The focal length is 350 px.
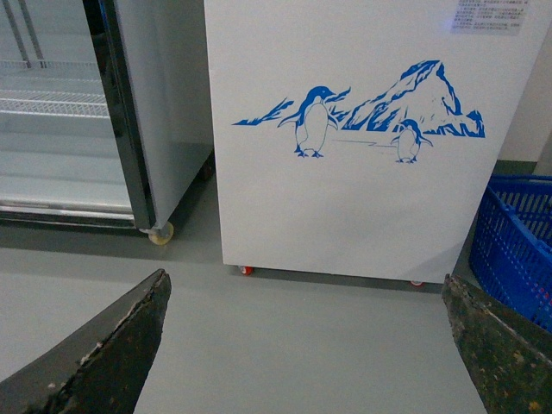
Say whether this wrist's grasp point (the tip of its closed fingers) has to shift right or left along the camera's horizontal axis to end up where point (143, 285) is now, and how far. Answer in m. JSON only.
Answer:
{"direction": "left", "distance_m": 0.042}

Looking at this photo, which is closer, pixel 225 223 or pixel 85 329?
pixel 85 329

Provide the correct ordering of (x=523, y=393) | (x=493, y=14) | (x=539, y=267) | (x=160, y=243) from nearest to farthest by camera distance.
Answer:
(x=523, y=393) < (x=493, y=14) < (x=539, y=267) < (x=160, y=243)

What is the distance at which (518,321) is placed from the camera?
0.253ft

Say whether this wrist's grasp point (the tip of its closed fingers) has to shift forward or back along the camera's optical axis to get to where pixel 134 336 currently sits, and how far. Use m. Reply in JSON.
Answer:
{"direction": "back", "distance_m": 0.022}

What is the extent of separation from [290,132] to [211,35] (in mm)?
201

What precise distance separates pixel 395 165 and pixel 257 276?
40.9 centimetres

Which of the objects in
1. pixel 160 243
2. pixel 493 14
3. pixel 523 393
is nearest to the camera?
pixel 523 393

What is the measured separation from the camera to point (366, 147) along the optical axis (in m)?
0.604

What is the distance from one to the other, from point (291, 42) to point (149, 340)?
1.783ft

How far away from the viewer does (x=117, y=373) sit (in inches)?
2.91

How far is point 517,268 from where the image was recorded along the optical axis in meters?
0.674

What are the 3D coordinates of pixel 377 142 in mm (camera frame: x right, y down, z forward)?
(177, -120, 597)

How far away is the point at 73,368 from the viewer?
2.47 inches

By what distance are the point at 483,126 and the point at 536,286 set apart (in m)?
0.314

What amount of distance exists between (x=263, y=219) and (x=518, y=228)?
50.4 centimetres

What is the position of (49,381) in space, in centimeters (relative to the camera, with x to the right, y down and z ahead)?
(-4.0, 3.0, 6.0)

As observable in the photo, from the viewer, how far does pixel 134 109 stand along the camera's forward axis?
24.58 inches

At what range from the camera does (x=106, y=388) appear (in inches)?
2.78

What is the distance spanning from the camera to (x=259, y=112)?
602 mm

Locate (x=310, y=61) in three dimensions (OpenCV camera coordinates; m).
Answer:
(0.055, -0.240, 0.548)

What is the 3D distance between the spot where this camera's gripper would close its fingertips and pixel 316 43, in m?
0.520

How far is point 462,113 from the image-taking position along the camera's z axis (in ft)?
1.812

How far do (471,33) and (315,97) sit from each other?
0.802 ft

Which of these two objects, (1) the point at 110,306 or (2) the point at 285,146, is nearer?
(1) the point at 110,306

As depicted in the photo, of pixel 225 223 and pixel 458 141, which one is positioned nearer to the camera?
pixel 458 141

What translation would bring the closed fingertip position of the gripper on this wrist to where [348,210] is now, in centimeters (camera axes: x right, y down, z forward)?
(13.2, -2.3, 57.0)
